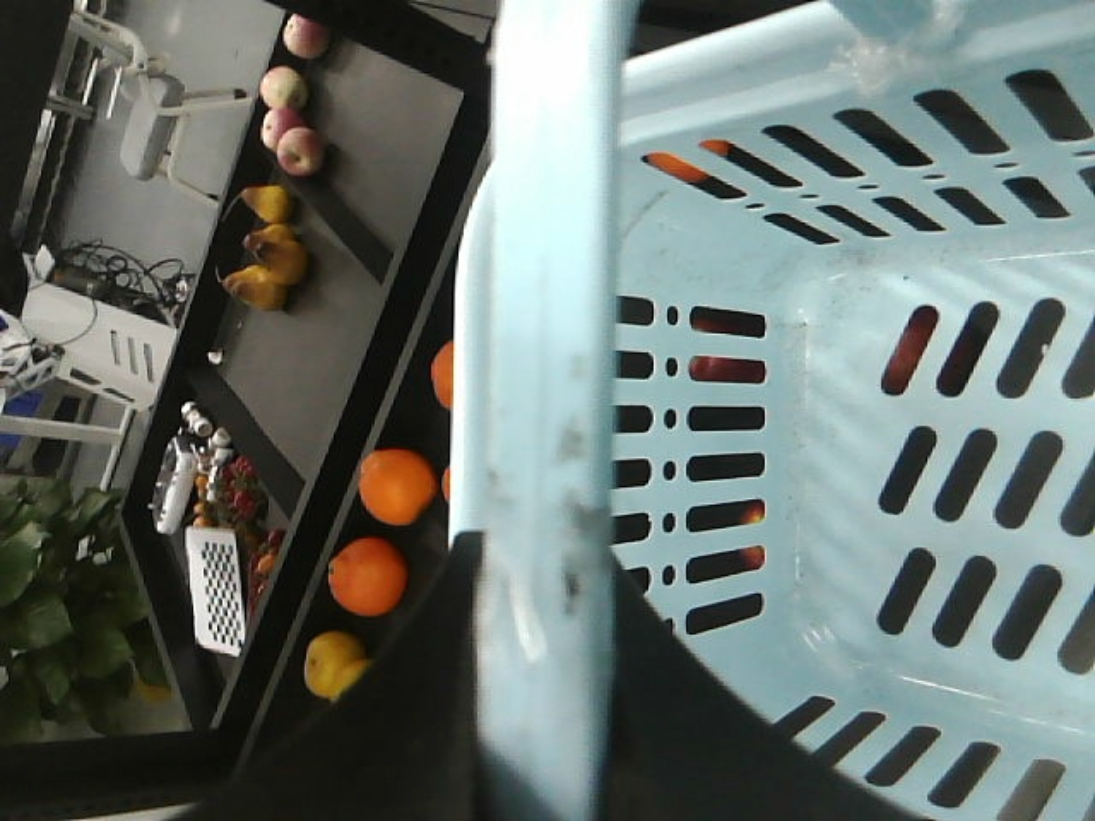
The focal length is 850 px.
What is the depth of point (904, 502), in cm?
29.4
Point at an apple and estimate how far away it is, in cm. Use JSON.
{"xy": [301, 146], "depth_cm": 142.7}
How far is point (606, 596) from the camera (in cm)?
8.2
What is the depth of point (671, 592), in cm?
28.2
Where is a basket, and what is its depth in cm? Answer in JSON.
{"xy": [849, 406], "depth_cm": 30.6}
